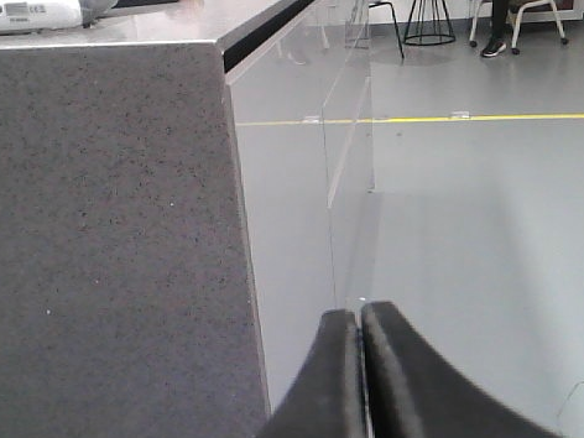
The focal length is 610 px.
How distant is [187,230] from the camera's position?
2.115 feet

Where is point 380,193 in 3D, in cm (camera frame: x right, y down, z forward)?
(36.1, -10.4, 247.2)

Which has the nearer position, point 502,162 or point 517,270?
point 517,270

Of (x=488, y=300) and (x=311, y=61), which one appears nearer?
(x=311, y=61)

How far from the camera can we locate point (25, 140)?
630mm

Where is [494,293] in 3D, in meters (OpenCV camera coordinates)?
(0.581, 0.215, 1.744)

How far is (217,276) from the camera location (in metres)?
0.606

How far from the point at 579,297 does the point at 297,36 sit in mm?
1221

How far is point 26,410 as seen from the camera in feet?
2.534

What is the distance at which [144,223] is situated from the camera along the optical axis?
2.123ft

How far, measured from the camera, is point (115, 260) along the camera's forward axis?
0.670m

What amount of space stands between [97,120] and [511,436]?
59.4 centimetres

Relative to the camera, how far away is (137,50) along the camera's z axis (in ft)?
1.874

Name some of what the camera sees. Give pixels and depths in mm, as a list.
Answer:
- table (79, 249): 671 mm

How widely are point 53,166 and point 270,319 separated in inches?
10.96

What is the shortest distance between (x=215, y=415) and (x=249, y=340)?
165 millimetres

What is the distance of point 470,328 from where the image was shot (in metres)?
1.607

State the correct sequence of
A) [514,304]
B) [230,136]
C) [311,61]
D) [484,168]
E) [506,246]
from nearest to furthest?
[230,136] < [311,61] < [514,304] < [506,246] < [484,168]
